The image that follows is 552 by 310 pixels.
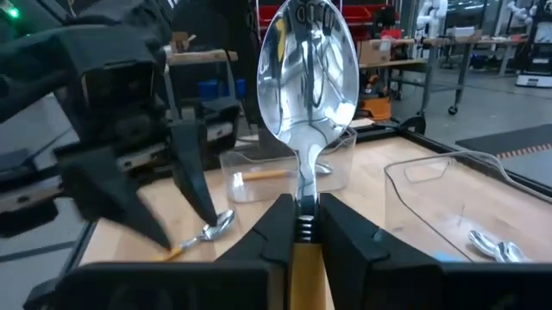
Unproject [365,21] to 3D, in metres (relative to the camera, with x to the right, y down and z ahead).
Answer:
(1.262, -1.975, 4.081)

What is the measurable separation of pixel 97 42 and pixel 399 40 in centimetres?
357.1

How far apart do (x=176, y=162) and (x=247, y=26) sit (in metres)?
0.383

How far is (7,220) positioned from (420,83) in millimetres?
3854

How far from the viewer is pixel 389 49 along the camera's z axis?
297.1 cm

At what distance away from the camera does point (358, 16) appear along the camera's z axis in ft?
13.368

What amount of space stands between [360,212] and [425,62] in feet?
11.159

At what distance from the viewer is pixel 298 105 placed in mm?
116

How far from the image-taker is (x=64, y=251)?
160.7 cm

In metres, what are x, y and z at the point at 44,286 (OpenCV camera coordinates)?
(-0.286, 0.160, 0.335)

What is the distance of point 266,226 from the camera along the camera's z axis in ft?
0.245

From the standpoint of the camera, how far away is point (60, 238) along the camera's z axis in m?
1.708

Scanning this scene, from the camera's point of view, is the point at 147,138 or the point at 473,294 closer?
the point at 473,294

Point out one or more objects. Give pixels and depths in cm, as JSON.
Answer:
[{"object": "orange handle", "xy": [300, 257], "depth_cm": 9.4}]

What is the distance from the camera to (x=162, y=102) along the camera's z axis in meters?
0.215

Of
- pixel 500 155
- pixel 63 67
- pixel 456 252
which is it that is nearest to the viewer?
pixel 63 67

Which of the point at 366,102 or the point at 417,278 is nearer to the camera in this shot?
the point at 417,278

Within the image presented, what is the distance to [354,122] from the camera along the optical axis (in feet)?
2.806
